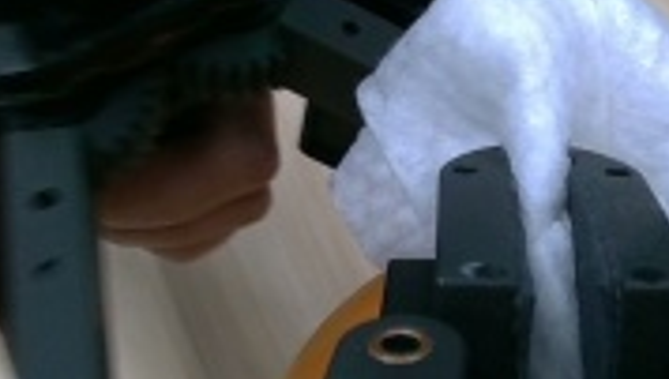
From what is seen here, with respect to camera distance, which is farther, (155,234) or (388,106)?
(155,234)

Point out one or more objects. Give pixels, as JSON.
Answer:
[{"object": "crumpled white wipe", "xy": [558, 73]}]

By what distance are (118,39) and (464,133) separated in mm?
51

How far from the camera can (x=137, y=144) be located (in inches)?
5.08

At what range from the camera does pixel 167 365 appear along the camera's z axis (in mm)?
248

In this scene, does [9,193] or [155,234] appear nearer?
[9,193]

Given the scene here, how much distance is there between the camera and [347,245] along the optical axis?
0.884 feet

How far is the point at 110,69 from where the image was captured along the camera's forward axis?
0.124m

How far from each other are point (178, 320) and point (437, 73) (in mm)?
171

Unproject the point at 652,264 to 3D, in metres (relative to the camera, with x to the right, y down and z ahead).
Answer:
(0.029, 0.007, 0.072)

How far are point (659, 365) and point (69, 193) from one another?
81mm

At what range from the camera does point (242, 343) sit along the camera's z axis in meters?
0.250

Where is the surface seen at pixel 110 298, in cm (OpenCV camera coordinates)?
(-6.8, 3.4, 26.6)

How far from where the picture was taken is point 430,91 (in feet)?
0.360

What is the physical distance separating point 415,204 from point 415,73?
0.018 meters

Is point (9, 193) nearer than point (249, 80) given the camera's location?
Yes

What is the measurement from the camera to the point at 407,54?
0.370 ft

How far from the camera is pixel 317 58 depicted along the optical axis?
13.5 cm
